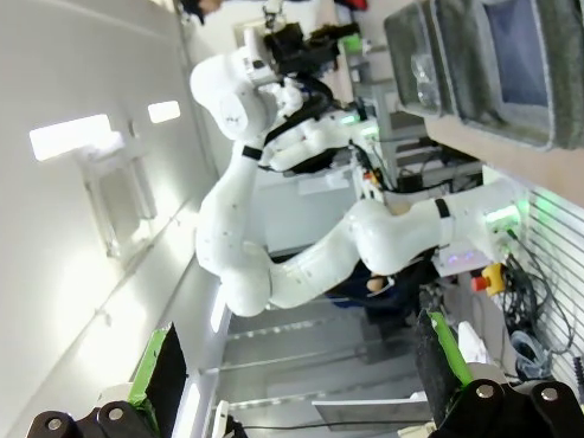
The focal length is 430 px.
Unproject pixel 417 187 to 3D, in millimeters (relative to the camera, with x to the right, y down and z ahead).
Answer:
(770, -191, 2582)

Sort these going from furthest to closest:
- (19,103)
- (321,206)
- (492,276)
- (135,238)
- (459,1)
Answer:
(321,206) → (135,238) → (19,103) → (492,276) → (459,1)

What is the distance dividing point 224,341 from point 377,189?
9.908ft

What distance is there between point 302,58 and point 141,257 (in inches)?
122.92

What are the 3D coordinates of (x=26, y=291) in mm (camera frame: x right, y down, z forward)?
(-1389, 386, 1958)

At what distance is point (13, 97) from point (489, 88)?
8.423ft

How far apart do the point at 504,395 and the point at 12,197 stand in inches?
98.06

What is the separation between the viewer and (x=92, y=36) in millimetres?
3401

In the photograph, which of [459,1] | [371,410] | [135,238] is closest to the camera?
[459,1]

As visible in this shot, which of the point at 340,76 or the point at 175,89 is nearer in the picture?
the point at 340,76

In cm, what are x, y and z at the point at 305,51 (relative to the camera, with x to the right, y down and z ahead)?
(2.4, -29.7, 73.2)

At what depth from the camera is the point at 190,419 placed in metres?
3.48

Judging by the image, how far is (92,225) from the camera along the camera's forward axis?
2.83 meters

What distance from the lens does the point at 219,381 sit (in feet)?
13.70

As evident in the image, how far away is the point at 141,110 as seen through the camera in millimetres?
4225

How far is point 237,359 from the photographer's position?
4503 millimetres

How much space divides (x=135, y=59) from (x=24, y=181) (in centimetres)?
267.0

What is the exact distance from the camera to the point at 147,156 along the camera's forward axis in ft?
13.62

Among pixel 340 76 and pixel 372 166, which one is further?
pixel 372 166

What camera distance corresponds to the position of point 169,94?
17.540 feet

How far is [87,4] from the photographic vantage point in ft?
10.97

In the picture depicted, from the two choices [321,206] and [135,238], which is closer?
[135,238]

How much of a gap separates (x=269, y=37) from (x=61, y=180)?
233.3 centimetres
